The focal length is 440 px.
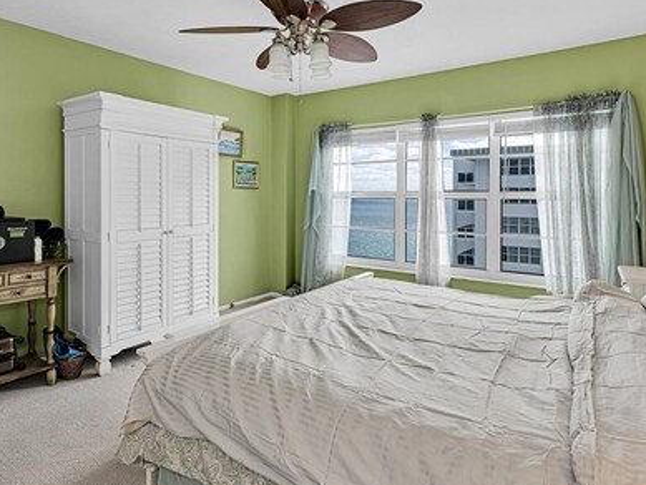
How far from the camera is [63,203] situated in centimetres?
339

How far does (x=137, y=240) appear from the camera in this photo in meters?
3.42

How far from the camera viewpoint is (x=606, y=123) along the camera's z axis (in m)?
3.70

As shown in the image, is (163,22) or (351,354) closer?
(351,354)

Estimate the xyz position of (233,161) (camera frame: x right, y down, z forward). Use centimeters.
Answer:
(-105, -94, 490)

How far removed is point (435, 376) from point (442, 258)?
2968mm

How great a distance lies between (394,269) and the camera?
4.92 metres

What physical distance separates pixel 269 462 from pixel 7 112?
3110mm

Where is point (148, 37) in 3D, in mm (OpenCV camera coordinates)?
(-1412, -1657, 3269)

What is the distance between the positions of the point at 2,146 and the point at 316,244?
10.6 ft

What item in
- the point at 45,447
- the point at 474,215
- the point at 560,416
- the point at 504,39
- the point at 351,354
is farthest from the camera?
the point at 474,215

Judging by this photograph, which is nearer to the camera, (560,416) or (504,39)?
(560,416)

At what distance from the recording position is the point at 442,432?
4.38 feet

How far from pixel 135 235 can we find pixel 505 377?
9.21 feet

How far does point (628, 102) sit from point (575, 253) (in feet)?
4.15

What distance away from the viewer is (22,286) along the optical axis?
283 centimetres

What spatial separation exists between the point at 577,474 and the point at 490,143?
3.64m

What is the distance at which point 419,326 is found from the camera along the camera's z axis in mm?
2281

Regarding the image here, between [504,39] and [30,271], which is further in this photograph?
[504,39]

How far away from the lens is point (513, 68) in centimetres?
404

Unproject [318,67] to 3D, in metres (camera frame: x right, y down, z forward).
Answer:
(-0.03, -0.95, 2.27)

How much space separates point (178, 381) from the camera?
1.77m

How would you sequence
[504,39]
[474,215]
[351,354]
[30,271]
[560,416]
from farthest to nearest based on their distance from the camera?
[474,215] → [504,39] → [30,271] → [351,354] → [560,416]
